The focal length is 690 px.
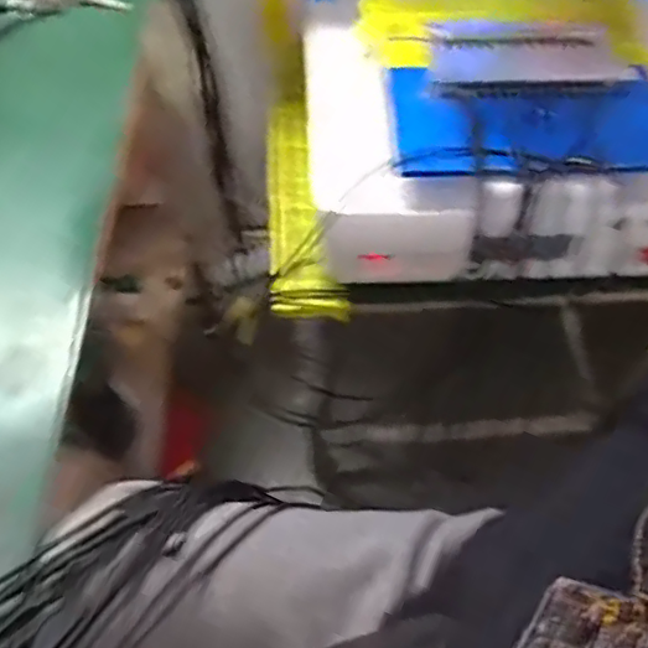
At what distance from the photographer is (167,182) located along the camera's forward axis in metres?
1.246

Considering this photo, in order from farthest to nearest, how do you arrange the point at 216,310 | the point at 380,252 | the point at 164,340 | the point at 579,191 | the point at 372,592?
the point at 216,310, the point at 164,340, the point at 380,252, the point at 579,191, the point at 372,592

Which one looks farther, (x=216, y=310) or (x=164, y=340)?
(x=216, y=310)

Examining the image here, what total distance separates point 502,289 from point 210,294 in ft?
2.613

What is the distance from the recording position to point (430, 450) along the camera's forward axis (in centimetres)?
118.6

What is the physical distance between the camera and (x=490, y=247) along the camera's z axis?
737mm

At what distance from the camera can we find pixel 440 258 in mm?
762

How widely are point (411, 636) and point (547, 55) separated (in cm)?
61.5

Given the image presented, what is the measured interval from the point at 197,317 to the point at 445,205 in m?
0.822

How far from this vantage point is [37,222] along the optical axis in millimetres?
720

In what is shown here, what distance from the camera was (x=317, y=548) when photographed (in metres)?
0.526

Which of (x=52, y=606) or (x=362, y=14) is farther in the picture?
(x=362, y=14)

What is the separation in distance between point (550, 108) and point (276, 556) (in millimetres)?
522

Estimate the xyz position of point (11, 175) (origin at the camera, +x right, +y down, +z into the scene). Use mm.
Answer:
(-314, -150, 719)

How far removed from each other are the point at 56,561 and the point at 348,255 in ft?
1.431

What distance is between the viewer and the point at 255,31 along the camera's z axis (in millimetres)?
1178

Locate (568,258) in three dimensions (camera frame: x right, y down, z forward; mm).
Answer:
(277, -74, 775)

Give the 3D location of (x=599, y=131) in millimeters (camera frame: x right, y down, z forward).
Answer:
(285, -199, 708)

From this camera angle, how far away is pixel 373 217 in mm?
717

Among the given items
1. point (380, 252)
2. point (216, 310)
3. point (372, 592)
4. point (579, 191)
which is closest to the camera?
point (372, 592)

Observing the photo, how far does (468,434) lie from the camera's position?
1.157m

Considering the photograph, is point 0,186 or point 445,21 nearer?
point 0,186

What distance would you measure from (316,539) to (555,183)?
419mm
